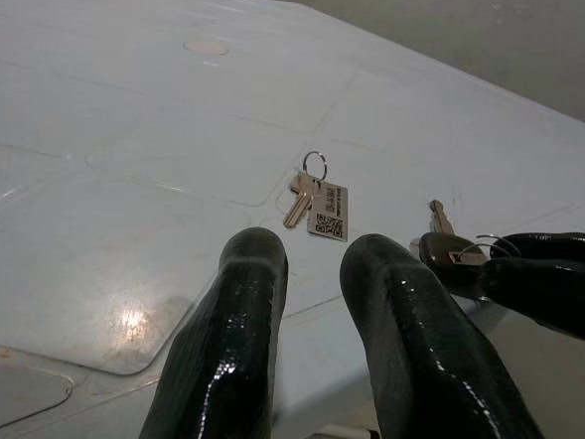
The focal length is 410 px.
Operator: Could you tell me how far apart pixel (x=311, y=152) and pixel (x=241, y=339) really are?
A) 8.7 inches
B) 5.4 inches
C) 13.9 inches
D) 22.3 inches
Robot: A) 8.7 inches
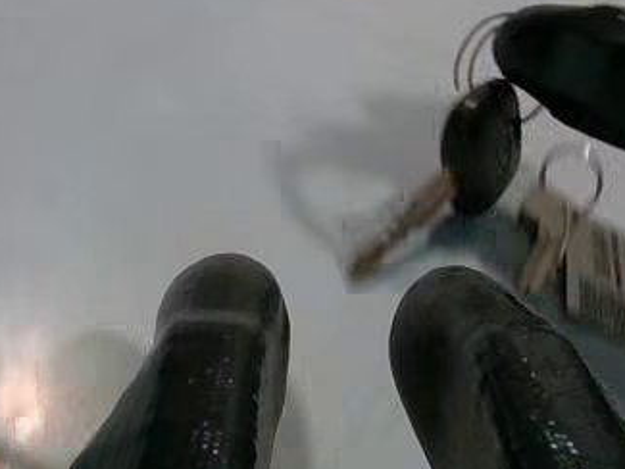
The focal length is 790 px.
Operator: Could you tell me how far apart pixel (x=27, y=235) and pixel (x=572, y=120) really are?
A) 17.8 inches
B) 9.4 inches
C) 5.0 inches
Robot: C) 5.0 inches
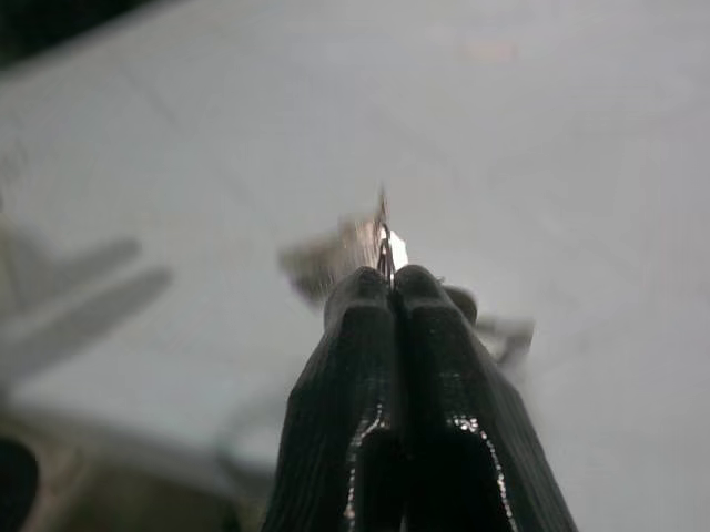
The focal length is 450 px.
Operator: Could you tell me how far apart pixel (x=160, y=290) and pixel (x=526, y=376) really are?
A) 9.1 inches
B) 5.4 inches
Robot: B) 5.4 inches
